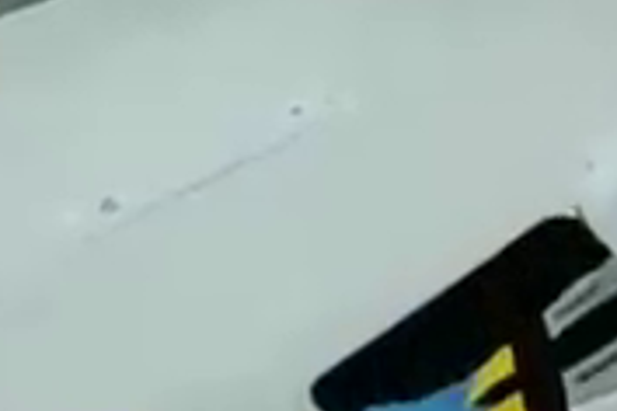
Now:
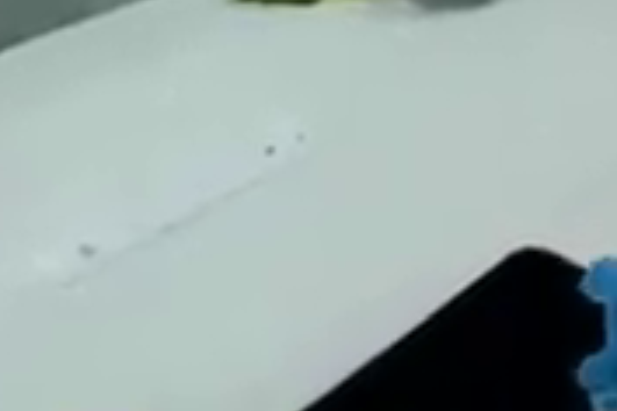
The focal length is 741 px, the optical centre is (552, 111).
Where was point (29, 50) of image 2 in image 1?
[53, 7]
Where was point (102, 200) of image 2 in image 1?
[124, 157]
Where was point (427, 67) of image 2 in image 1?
[455, 36]
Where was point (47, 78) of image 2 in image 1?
[70, 35]
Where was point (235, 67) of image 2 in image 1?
[261, 29]
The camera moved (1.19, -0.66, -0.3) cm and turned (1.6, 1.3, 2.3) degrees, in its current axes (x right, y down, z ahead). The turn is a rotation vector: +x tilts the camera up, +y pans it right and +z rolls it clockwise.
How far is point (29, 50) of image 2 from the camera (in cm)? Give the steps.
Match in image 1: (53, 7)
Lens distortion: too large to triangulate
Estimated depth ≈ 86.0 cm
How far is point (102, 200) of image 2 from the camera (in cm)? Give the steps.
Match in image 1: (124, 157)
Lens distortion: too large to triangulate
Estimated depth ≈ 55.6 cm
